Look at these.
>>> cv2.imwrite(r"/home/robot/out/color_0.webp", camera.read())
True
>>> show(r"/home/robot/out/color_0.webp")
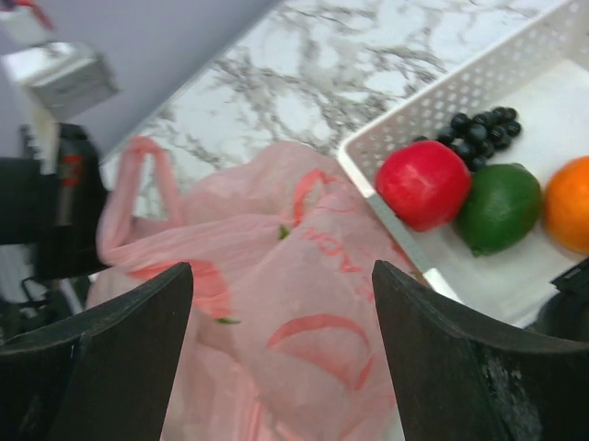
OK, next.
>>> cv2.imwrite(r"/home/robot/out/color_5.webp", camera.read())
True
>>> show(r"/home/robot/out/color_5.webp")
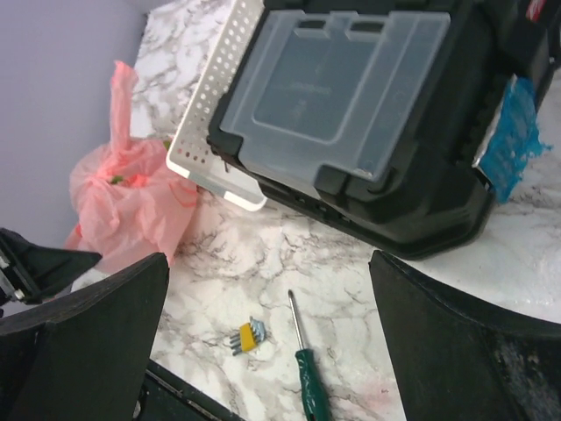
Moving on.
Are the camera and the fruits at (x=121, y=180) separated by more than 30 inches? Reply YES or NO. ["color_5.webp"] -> NO.
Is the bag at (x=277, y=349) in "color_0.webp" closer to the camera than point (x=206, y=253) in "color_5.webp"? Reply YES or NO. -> YES.
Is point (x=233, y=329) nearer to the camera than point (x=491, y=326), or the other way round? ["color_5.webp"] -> Point (x=491, y=326).
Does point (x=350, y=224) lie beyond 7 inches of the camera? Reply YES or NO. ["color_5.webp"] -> YES.
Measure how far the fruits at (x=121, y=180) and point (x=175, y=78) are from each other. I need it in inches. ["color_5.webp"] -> 11.1 inches.
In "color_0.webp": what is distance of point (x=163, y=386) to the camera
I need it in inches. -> 4.5 inches.
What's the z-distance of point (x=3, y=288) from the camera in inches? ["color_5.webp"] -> 15.7 inches.
